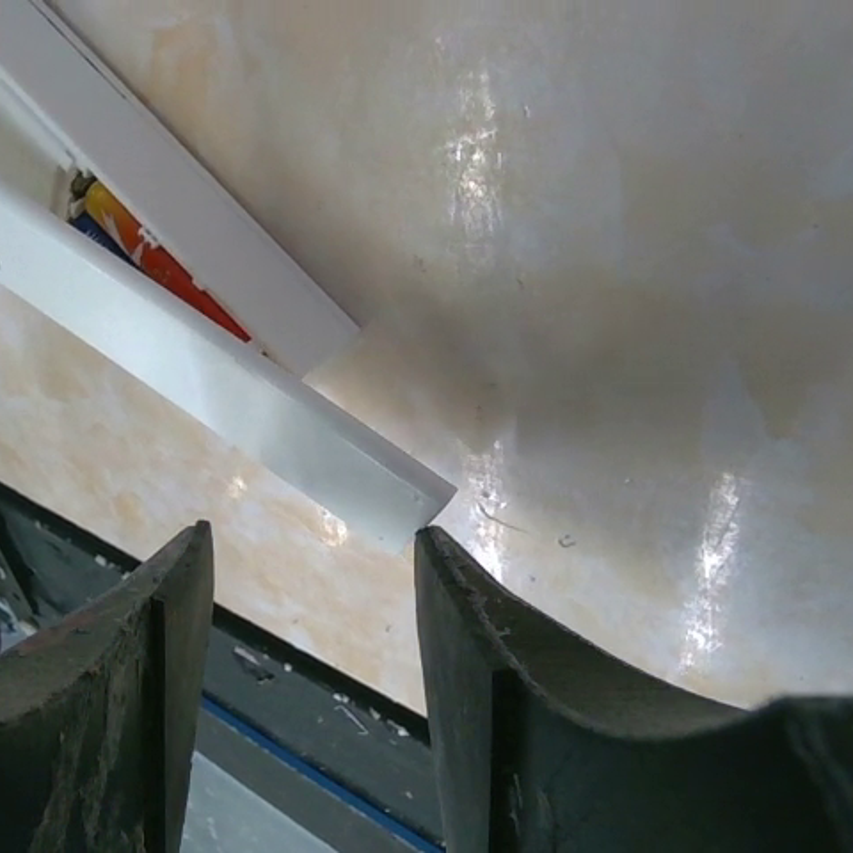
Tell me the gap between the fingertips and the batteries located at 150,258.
2.4 inches

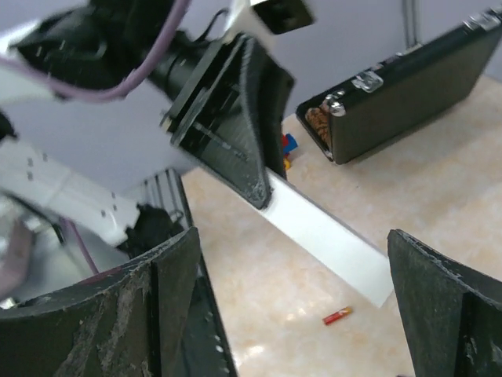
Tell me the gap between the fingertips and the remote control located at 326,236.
3.0 inches

